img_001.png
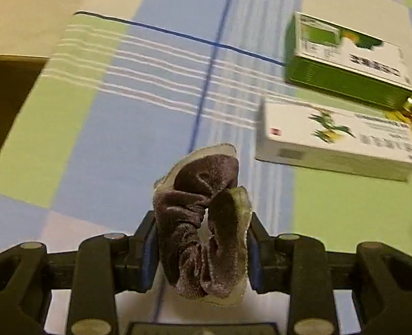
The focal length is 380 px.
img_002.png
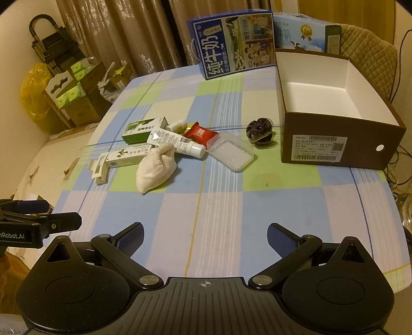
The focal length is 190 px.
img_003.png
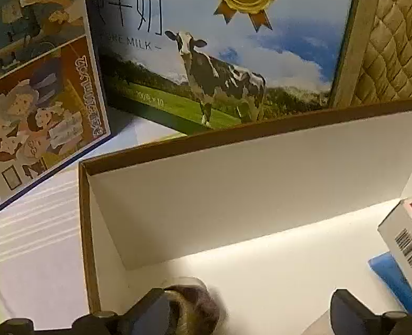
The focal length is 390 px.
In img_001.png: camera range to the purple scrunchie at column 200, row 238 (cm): 14
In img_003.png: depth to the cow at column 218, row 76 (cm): 31
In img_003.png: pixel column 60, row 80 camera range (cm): 30
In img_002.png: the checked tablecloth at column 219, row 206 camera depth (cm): 33
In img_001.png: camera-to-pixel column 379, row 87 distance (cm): 29
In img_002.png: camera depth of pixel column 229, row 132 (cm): 43
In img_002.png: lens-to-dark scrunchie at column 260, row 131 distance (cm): 37
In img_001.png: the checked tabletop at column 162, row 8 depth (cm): 32
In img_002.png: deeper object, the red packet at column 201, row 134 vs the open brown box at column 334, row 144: red packet
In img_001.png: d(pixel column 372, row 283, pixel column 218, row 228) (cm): 7
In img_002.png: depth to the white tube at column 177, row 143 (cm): 41
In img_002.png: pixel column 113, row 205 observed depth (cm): 38
